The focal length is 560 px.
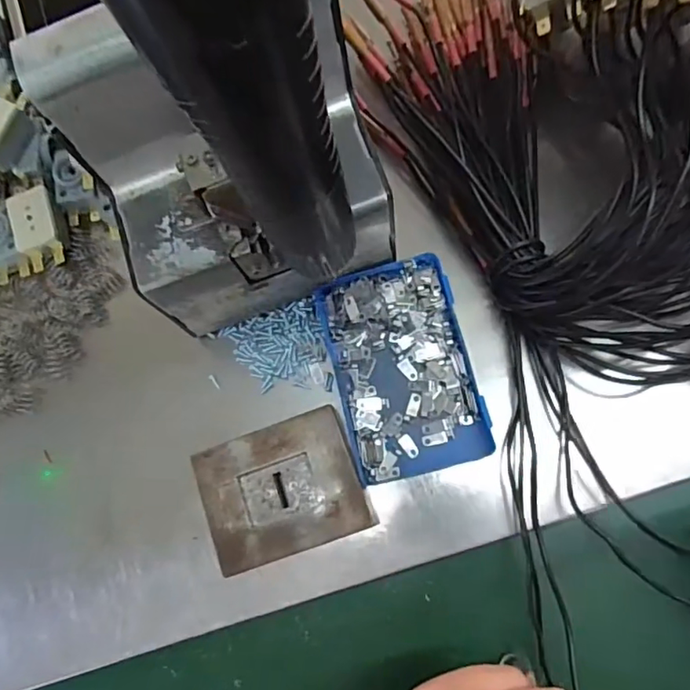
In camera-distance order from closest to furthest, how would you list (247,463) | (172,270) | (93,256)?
(172,270), (247,463), (93,256)

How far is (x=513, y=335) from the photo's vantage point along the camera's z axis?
297 millimetres

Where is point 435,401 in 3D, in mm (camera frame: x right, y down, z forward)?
(48, 31, 295)

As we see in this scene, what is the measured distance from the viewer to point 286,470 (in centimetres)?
28.2

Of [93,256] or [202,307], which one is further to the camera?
[93,256]

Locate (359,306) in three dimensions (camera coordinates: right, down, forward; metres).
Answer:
(0.008, -0.020, 0.310)

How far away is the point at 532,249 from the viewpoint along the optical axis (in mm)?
287

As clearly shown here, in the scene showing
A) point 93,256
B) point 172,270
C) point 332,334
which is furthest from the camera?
point 93,256

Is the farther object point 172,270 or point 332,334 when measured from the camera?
point 332,334

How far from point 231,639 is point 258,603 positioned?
37 mm

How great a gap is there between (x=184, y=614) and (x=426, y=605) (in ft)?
0.434

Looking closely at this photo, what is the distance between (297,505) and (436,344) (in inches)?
4.45

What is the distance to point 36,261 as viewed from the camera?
343 millimetres

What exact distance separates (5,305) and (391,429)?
253 mm

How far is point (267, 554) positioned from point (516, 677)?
0.399ft

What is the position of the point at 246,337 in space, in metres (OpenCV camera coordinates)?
(-0.057, -0.003, 0.320)

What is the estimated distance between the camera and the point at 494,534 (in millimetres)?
280

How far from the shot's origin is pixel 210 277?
262 mm

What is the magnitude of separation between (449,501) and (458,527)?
1.4 cm

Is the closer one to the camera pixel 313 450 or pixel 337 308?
pixel 313 450

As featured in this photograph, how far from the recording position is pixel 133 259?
10.07 inches

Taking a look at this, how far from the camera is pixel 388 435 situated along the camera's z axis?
29.3 cm

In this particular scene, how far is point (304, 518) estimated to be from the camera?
26.6 centimetres
